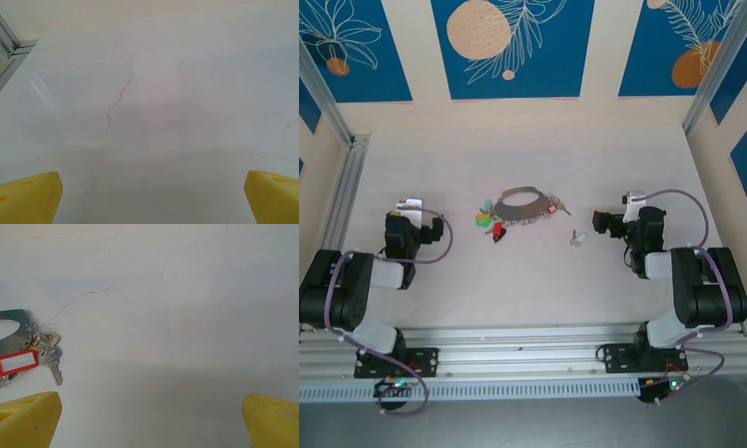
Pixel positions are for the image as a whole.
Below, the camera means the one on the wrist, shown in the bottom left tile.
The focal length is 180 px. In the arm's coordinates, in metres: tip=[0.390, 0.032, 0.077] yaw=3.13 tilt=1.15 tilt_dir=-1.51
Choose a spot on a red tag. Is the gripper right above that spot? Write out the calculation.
Red tag: pixel (19, 362)
Spot straight below the gripper: (164, 430)
Gap right in the image ≈ -0.157 m
Gap up in the image ≈ 0.070 m
Image right, in the arm's axes = (cos(yaw), sin(yaw)) = (cos(3.13), sin(3.13)) = (-1.000, 0.012)
Image up, in the arm's axes = (-sin(yaw), cos(yaw)) = (-0.012, -1.000)
Move = gap right · image right + gap up · image up = -0.157 · (-1.000, 0.012) + 0.070 · (-0.012, -1.000) = (0.156, -0.072) m
New position = tip + move = (0.390, 0.032) + (0.156, -0.072) = (0.546, -0.040) m
Distance to move = √(0.156² + (-0.072)²) = 0.172 m
Lined up (within 0.02 m)? 0.172 ≥ 0.02, so no
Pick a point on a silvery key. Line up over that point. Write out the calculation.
Silvery key: pixel (54, 364)
Spot straight below the gripper: (164, 430)
Gap right in the image ≈ -0.120 m
Gap up in the image ≈ 0.070 m
Image right, in the arm's axes = (cos(yaw), sin(yaw)) = (cos(3.13), sin(3.13)) = (-1.000, 0.012)
Image up, in the arm's axes = (-sin(yaw), cos(yaw)) = (-0.012, -1.000)
Move = gap right · image right + gap up · image up = -0.120 · (-1.000, 0.012) + 0.070 · (-0.012, -1.000) = (0.119, -0.071) m
New position = tip + move = (0.390, 0.032) + (0.119, -0.071) = (0.509, -0.039) m
Distance to move = √(0.119² + (-0.071)²) = 0.139 m
Lined up to begin with (within 0.02 m)? 0.139 ≥ 0.02, so no
